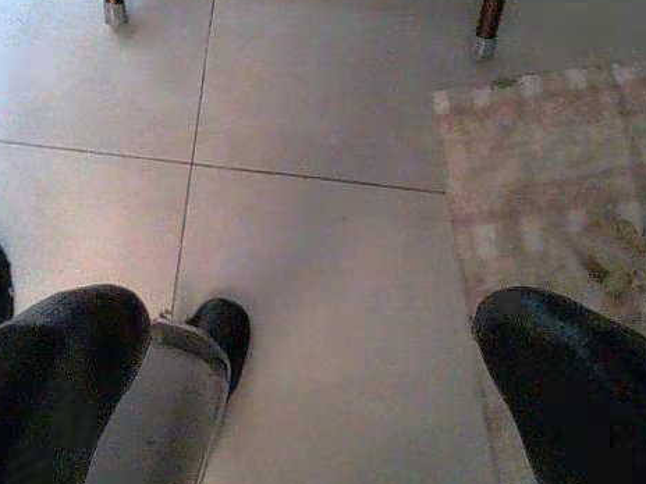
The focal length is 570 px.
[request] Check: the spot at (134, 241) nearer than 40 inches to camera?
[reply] Yes
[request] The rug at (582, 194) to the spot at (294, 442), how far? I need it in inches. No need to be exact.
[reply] 17 inches
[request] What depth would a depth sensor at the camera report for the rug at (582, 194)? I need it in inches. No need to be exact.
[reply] 25 inches
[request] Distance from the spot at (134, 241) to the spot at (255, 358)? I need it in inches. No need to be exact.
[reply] 7 inches
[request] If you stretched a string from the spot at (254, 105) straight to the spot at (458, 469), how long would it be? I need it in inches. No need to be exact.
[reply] 18 inches
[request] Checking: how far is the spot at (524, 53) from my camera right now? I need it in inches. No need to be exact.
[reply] 25 inches
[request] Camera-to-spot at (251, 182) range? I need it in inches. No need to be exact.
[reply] 24 inches
